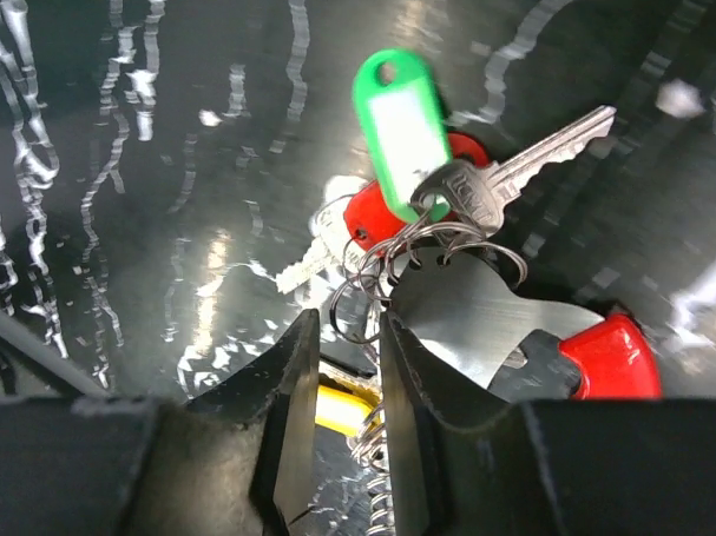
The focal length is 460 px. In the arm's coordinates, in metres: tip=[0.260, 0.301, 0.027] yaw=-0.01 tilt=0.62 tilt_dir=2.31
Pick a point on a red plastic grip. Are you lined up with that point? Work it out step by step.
Red plastic grip: pixel (612, 353)
Spot straight below the gripper: (369, 296)
Gap right in the image: about 0.076 m
Gap up in the image: about 0.004 m
Image right, in the arm's axes = (cos(yaw), sin(yaw)) = (cos(-0.01), sin(-0.01)) = (1.000, -0.010)
Image up, in the arm's axes = (-sin(yaw), cos(yaw)) = (0.010, 1.000)
Move = gap right * image right + gap up * image up = 0.076 * (1.000, -0.010) + 0.004 * (0.010, 1.000) = (0.076, 0.003) m
Target = tip + move = (0.260, 0.301) + (0.076, 0.003) = (0.336, 0.304) m
Distance to move = sqrt(0.076^2 + 0.003^2) = 0.076 m
Lined up (within 0.02 m)? 0.076 >= 0.02, so no
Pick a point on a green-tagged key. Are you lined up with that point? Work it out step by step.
Green-tagged key: pixel (398, 106)
Spot straight below the gripper: (369, 296)
Gap right in the image: about 0.013 m
Gap up in the image: about 0.065 m
Image right, in the arm's axes = (cos(yaw), sin(yaw)) = (cos(-0.01), sin(-0.01)) = (1.000, -0.010)
Image up, in the arm's axes = (-sin(yaw), cos(yaw)) = (0.010, 1.000)
Move = gap right * image right + gap up * image up = 0.013 * (1.000, -0.010) + 0.065 * (0.010, 1.000) = (0.014, 0.065) m
Target = tip + move = (0.260, 0.301) + (0.014, 0.065) = (0.274, 0.366) m
Distance to move = sqrt(0.014^2 + 0.065^2) = 0.066 m
Lined up (within 0.02 m)? 0.066 >= 0.02, so no
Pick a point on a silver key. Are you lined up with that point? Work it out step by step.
Silver key: pixel (479, 193)
Spot straight below the gripper: (369, 296)
Gap right in the image: about 0.037 m
Gap up in the image: about 0.044 m
Image right, in the arm's axes = (cos(yaw), sin(yaw)) = (cos(-0.01), sin(-0.01)) = (1.000, -0.010)
Image up, in the arm's axes = (-sin(yaw), cos(yaw)) = (0.010, 1.000)
Move = gap right * image right + gap up * image up = 0.037 * (1.000, -0.010) + 0.044 * (0.010, 1.000) = (0.037, 0.044) m
Target = tip + move = (0.260, 0.301) + (0.037, 0.044) = (0.297, 0.345) m
Distance to move = sqrt(0.037^2 + 0.044^2) = 0.057 m
Lined up (within 0.02 m)? 0.057 >= 0.02, so no
